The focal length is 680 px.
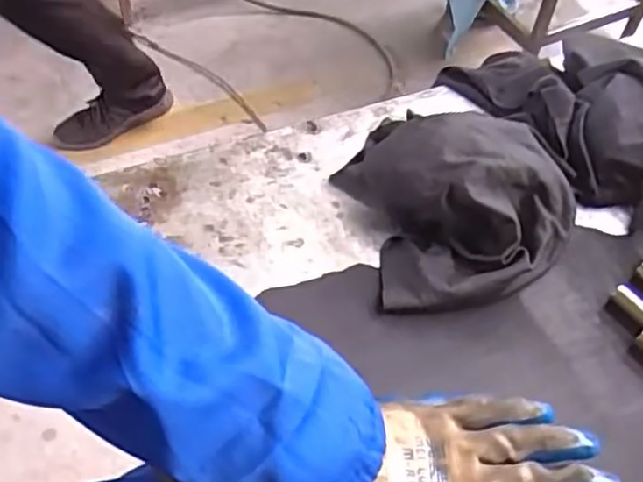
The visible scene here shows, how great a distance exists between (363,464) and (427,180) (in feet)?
0.737

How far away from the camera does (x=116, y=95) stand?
4.713 feet

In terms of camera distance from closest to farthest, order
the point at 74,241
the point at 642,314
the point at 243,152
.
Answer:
the point at 74,241 < the point at 642,314 < the point at 243,152

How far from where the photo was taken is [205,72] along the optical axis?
1.642 m

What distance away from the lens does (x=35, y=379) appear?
0.942ft

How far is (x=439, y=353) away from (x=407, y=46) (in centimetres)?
149.3

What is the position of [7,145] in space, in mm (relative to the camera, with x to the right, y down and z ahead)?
(-126, -38, 272)

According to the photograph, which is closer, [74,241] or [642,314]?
[74,241]

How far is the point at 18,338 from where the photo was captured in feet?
0.915

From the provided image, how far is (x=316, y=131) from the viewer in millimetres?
555

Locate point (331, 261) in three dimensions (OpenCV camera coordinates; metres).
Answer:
(0.007, 0.014, 0.477)

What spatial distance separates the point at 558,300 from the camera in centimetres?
47.2

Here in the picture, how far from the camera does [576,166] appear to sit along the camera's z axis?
526 millimetres

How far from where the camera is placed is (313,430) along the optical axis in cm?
30.4

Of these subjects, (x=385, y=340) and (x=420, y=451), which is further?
(x=385, y=340)

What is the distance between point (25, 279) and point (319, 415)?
0.453 ft

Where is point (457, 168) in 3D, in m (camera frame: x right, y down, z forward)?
(0.094, -0.050, 0.470)

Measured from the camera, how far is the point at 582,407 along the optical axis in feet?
1.382

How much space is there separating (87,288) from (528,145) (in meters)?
0.352

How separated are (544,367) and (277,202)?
0.719 ft

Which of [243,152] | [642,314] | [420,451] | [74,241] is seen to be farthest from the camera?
[243,152]

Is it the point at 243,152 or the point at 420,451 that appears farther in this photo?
the point at 243,152

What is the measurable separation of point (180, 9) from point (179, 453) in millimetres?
1656
